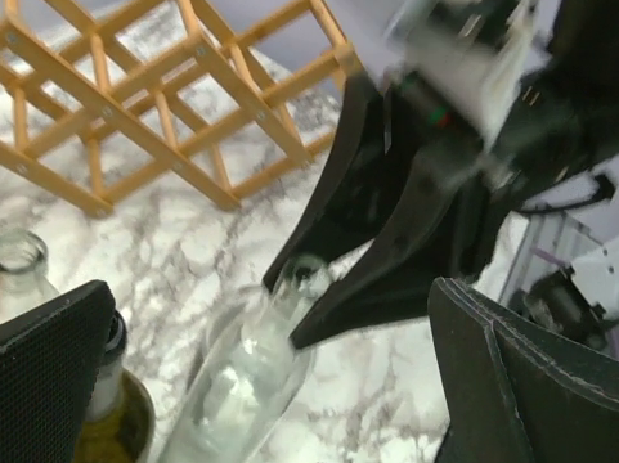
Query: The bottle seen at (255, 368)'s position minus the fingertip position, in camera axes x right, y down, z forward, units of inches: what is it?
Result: (-0.5, 2.2, 5.1)
